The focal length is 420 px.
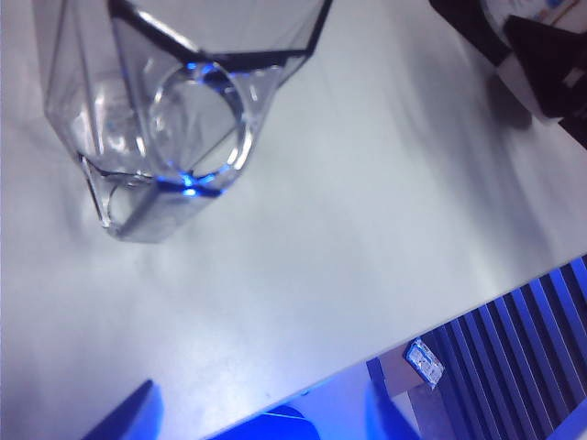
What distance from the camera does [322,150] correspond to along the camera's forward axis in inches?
9.77

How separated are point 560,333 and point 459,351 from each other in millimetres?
270

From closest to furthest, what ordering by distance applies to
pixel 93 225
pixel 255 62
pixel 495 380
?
pixel 255 62 → pixel 93 225 → pixel 495 380

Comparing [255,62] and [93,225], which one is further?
[93,225]

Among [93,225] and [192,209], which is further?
[93,225]

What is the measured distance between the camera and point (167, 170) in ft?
0.313

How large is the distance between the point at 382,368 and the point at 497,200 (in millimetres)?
835

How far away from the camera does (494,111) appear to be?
36.3 centimetres

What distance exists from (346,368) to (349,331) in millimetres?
18

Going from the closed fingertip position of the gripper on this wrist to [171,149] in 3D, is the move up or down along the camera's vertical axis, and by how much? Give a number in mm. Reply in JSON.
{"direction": "up", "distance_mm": 55}

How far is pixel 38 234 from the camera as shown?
16.1 centimetres

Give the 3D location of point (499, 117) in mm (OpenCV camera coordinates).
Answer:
(172, -90, 363)

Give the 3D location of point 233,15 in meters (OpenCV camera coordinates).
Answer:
(-0.040, -0.122, 0.247)

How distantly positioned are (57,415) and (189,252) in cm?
7.7

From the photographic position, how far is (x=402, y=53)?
32.1cm

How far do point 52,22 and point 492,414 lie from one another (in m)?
1.153

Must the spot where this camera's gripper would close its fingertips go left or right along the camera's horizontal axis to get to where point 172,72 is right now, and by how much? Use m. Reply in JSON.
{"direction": "left", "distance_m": 0.020}

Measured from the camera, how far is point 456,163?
0.311 m

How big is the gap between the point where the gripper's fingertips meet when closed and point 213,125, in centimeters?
6.5

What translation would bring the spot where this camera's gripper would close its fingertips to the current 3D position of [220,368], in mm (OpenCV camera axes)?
(-25, 26, 84)

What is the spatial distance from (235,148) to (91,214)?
9.7 cm

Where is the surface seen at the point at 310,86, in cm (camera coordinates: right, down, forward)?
(0.6, -8.4, 26.0)

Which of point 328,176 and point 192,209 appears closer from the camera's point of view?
point 192,209

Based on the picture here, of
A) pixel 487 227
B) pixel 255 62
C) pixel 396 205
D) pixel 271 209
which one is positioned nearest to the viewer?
pixel 255 62

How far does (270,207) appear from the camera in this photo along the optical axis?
21.7 cm

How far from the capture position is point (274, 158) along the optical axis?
0.229 meters

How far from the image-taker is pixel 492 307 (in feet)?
3.371
